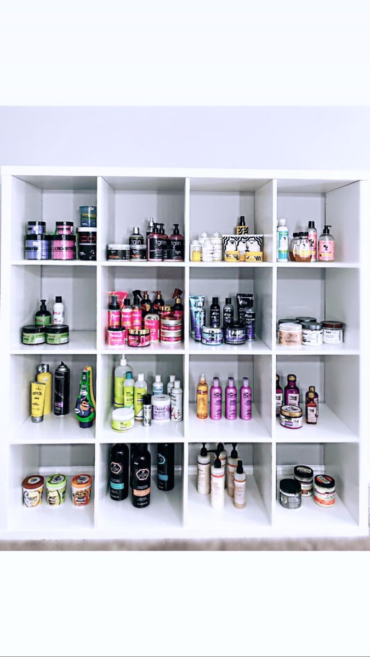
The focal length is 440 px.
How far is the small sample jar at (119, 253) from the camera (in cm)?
189.7
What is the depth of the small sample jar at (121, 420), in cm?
190.1
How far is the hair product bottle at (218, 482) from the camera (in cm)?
197.1
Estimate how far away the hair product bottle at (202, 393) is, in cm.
203.3
